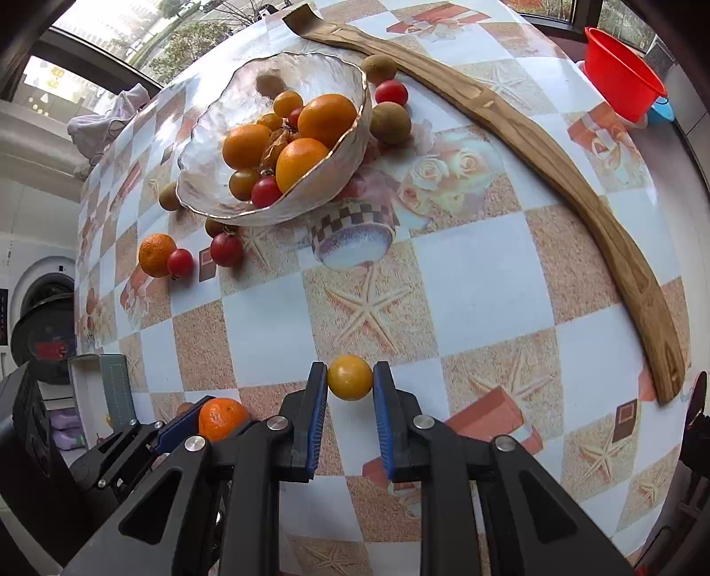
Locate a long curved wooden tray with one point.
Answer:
(577, 169)

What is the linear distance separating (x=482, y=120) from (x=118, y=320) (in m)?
0.390

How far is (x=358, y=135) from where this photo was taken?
108 mm

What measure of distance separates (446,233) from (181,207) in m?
0.221

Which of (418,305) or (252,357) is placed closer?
(418,305)

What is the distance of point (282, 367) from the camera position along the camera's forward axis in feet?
0.522

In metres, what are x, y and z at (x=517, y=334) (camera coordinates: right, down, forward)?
(0.086, 0.016, 0.119)

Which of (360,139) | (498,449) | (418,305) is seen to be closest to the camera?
(498,449)

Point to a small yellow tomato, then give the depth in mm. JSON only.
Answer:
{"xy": [349, 378], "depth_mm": 111}

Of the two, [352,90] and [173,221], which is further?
[173,221]

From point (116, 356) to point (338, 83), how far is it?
32.8 cm

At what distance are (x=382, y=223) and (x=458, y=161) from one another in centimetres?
5.9

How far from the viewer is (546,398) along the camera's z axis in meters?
0.110

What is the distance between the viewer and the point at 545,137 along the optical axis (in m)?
0.104

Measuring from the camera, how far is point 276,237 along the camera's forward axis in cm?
16.6

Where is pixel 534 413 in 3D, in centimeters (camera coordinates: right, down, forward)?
(9.9, 5.9, 11.1)

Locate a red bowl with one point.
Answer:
(621,80)

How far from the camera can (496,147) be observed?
0.124m

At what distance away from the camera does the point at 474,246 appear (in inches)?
5.05

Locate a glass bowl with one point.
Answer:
(341, 173)

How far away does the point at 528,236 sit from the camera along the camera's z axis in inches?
4.67
